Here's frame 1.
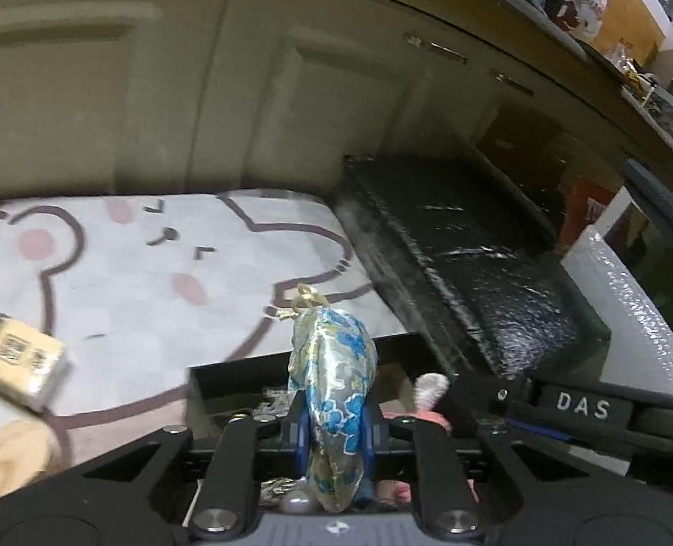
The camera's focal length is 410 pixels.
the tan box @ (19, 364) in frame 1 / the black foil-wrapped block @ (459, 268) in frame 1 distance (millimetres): 420
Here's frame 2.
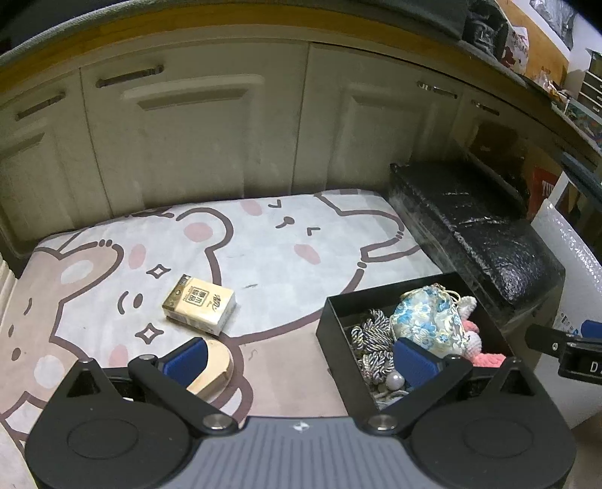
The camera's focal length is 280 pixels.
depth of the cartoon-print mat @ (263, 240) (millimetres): 429
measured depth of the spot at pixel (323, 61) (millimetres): 350
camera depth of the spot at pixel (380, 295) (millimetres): 313
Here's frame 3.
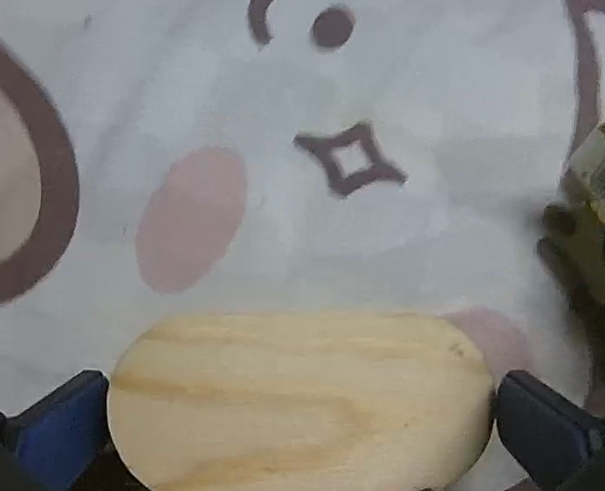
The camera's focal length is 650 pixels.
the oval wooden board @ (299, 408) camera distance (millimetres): 130
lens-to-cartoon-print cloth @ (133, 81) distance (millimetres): 207
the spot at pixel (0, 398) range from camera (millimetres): 162
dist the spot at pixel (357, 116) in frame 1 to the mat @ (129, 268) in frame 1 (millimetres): 341
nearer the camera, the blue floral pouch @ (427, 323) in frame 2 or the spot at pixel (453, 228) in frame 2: blue floral pouch @ (427, 323) in frame 2
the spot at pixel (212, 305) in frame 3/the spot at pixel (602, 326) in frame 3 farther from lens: spot at pixel (602, 326) in frame 3
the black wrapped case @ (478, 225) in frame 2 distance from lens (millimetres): 406
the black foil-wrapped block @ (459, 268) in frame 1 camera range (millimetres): 425
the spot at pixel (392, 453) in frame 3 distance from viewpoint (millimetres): 129
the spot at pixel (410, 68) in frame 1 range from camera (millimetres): 487
